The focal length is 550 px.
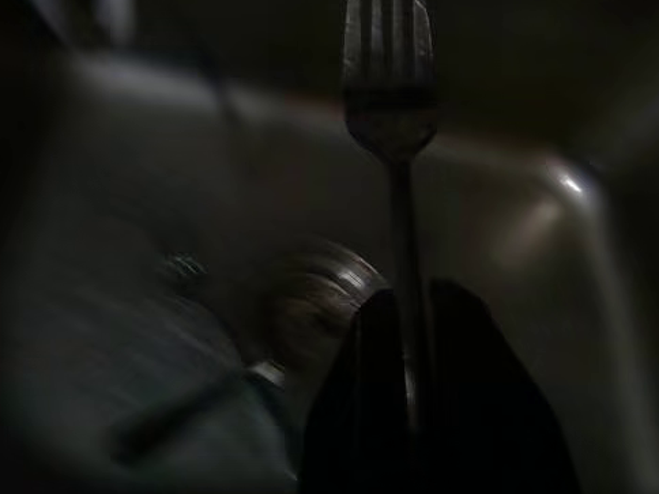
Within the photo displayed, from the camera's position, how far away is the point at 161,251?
1.192ft

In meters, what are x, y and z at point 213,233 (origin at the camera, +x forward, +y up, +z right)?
(0.376, 0.010, -0.077)

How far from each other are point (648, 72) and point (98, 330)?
383mm

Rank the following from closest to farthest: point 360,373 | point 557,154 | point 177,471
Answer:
point 360,373 < point 177,471 < point 557,154

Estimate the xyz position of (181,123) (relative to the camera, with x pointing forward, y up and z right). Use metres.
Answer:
(0.397, 0.088, -0.105)

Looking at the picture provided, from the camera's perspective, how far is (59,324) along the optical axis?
0.326 m

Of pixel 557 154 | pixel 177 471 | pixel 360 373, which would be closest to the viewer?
pixel 360 373

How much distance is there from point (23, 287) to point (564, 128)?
0.377 metres

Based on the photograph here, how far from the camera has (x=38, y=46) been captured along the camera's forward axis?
1.152ft

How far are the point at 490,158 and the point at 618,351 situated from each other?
6.74 inches

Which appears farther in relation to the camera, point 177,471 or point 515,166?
point 515,166

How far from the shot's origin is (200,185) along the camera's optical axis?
0.387 m

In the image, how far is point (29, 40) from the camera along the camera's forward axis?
0.345 m

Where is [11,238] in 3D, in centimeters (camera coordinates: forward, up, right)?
(34.1, 0.5, -18.8)

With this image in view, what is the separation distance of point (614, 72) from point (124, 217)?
342mm

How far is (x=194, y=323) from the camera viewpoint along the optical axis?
1.137 ft

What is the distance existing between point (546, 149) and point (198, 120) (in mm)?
265

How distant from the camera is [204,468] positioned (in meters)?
0.304

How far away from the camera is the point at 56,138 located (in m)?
0.372

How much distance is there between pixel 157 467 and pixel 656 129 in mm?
380

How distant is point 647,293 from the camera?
374 millimetres
